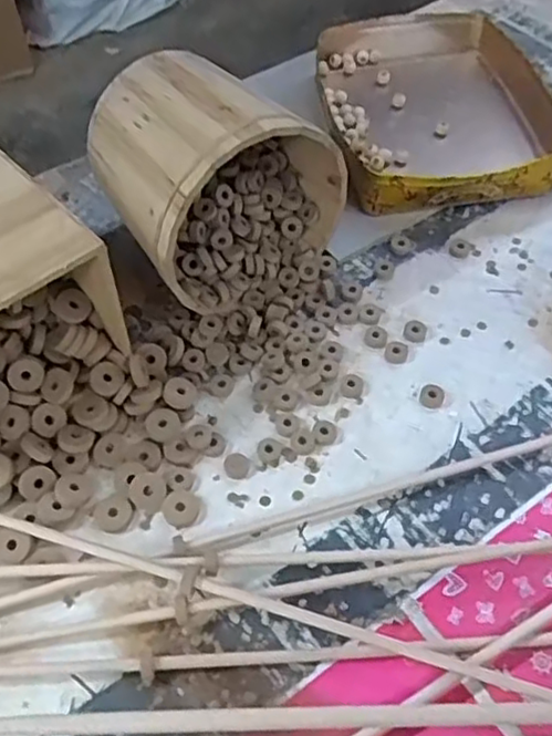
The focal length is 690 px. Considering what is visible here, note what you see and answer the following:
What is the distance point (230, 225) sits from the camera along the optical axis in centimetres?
78.2

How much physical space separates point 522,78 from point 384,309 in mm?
441

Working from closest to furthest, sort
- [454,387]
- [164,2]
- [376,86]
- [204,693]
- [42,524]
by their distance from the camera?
[204,693] < [42,524] < [454,387] < [376,86] < [164,2]

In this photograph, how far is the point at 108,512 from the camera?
0.664m

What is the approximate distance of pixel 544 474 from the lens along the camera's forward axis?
68.6 centimetres

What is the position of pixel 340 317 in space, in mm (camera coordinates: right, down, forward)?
(74, -59, 797)

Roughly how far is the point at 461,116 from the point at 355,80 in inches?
6.87

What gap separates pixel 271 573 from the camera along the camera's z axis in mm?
633

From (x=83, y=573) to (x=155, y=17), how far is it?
2.123 m

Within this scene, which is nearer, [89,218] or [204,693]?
[204,693]

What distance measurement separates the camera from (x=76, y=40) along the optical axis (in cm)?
221.9

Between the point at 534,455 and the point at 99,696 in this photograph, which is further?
the point at 534,455

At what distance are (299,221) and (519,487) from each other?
1.251 ft

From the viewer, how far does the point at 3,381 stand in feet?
2.240

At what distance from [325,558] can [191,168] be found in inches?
15.11

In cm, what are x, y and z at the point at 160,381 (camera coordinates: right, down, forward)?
(-12.4, 1.4, 74.4)

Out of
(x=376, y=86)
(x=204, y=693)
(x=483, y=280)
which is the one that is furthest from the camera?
(x=376, y=86)

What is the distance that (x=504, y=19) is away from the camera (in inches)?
45.22

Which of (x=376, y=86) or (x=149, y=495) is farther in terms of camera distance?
(x=376, y=86)

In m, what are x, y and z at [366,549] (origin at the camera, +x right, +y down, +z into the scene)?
(0.082, 0.164, 0.628)

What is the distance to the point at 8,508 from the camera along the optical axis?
663mm

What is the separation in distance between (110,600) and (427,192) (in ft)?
1.940

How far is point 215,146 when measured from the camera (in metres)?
0.647
